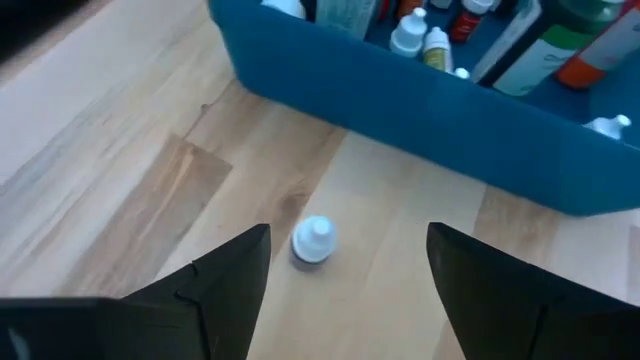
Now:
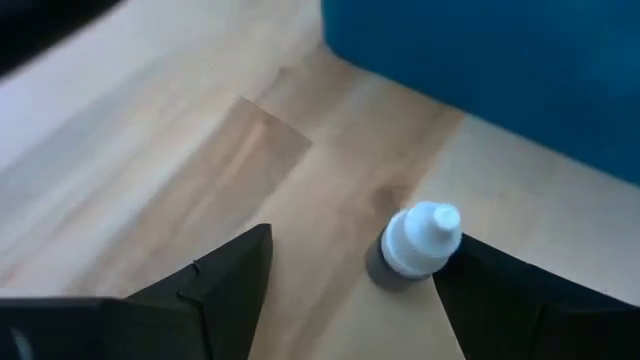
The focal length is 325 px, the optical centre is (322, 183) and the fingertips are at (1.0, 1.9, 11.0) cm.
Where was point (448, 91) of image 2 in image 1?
[332, 116]
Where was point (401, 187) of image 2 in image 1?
[301, 194]
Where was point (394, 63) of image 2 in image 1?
[290, 97]
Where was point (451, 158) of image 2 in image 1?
[338, 167]
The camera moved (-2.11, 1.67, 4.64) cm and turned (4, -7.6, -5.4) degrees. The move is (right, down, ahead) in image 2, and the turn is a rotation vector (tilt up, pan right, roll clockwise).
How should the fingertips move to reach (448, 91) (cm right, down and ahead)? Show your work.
Match in image 1: (332, 116)
Lens distortion: small
With the camera's turn undone = (332, 116) rotated by (-4, 7.6, 5.4) degrees = (380, 142)
Parallax in x = 380 - 448 = -68 px
Pixels from centre = 380 - 322 = 58 px
Depth = (focal length × move right - pixels from centre × move ahead) / parallax = (325 × (-2.11) - 58 × 4.64) / (-68) = (-685.75 - 269.12) / (-68) = -954.87 / (-68) = 14.0 cm
Right of the camera = (x - centre x) × depth / focal length = (448 - 322) × 14.0 / 325 = 5.4 cm
Down from the camera = (y - centre y) × depth / focal length = (91 - 183) × 14.0 / 325 = -4.0 cm
Offset = (right, down, depth) - fingertips = (5.4, -4.0, 14.0) - (1.0, 1.9, 11.0) = (4.4, -5.9, 3.0) cm
Between the fingers? no
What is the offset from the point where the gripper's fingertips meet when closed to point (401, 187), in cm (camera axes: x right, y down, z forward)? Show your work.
Match in image 1: (301, 194)
Lens distortion: small
With the camera's turn undone = (301, 194) rotated by (-4, 7.6, 5.4) degrees = (342, 217)
Parallax in x = 342 - 401 = -59 px
Pixels from centre = 342 - 322 = 20 px
Depth = (focal length × move right - pixels from centre × move ahead) / parallax = (325 × (-2.11) - 20 × 4.64) / (-59) = (-685.75 - 92.8) / (-59) = -778.55 / (-59) = 13.2 cm
Right of the camera = (x - centre x) × depth / focal length = (401 - 322) × 13.2 / 325 = 3.2 cm
Down from the camera = (y - centre y) × depth / focal length = (187 - 183) × 13.2 / 325 = 0.2 cm
Offset = (right, down, depth) - fingertips = (3.2, 0.2, 13.2) - (1.0, 1.9, 11.0) = (2.2, -1.7, 2.2) cm
Between the fingers? no
